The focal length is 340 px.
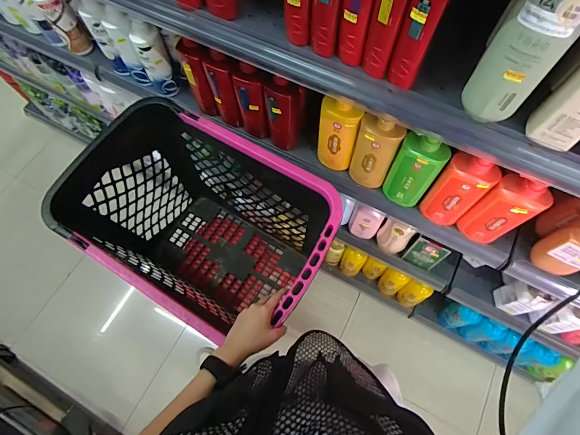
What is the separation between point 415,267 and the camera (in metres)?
1.11

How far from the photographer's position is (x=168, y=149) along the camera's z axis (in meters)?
0.97

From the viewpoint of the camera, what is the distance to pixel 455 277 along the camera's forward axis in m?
1.09

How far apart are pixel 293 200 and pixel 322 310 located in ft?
2.38

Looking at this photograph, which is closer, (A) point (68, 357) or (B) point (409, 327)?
(B) point (409, 327)

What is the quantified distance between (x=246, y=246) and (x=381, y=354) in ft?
2.31

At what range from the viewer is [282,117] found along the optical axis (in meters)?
0.77

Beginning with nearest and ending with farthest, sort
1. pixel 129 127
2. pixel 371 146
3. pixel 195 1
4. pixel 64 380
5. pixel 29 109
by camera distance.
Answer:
pixel 195 1 < pixel 371 146 < pixel 129 127 < pixel 64 380 < pixel 29 109

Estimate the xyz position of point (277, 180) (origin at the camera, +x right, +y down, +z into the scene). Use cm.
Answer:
(-3.0, -8.9, 81.1)

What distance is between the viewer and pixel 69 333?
1.66 meters

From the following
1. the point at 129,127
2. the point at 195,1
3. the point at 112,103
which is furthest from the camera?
the point at 112,103

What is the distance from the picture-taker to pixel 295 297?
641mm

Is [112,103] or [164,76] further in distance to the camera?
[112,103]

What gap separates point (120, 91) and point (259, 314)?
37.33 inches

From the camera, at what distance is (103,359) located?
174.0cm

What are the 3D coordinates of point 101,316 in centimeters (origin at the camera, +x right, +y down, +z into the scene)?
(-93.4, 48.9, 174.2)

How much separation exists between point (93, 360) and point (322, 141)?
1657 millimetres

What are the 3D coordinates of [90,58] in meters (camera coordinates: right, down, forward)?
(-0.607, -0.484, 1.041)

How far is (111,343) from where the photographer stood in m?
1.76

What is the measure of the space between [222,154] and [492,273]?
878 millimetres

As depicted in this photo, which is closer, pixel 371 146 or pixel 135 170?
pixel 371 146

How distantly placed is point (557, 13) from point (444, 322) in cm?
119.5

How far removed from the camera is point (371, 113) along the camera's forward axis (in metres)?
0.65
